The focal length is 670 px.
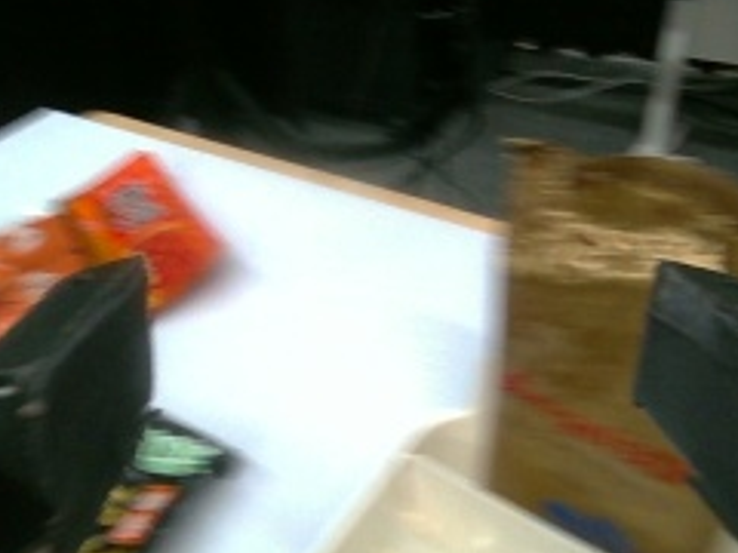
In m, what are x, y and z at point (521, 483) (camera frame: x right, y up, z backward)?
(0.057, -0.079, -0.257)

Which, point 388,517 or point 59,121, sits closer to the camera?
point 388,517

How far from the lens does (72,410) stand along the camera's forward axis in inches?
2.83

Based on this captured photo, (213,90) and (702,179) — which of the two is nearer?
(702,179)

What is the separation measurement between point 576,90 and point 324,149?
78.2 cm

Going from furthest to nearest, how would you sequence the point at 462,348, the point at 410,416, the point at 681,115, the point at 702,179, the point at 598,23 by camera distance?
the point at 598,23 → the point at 681,115 → the point at 462,348 → the point at 410,416 → the point at 702,179

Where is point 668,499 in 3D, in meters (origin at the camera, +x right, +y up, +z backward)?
(0.093, -0.069, -0.213)

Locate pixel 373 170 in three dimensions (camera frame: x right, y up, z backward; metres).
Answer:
(0.009, 0.275, -1.730)

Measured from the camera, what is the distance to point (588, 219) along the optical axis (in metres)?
0.202

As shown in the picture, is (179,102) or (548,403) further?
(179,102)

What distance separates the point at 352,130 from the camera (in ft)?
5.939

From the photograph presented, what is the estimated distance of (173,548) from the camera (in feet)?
1.005

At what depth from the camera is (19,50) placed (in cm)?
128.8

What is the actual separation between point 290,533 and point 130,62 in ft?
4.901

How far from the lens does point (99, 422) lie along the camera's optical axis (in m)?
0.079

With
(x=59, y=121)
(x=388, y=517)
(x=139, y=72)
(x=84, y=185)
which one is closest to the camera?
(x=388, y=517)

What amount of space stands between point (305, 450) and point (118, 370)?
27.2cm

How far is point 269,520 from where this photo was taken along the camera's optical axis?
0.314 metres

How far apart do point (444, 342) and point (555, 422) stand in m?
0.164

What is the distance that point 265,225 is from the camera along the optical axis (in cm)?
50.1

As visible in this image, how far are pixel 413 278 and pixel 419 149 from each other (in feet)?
4.615

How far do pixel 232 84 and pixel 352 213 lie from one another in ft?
4.139

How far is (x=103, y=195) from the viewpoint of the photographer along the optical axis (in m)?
0.535
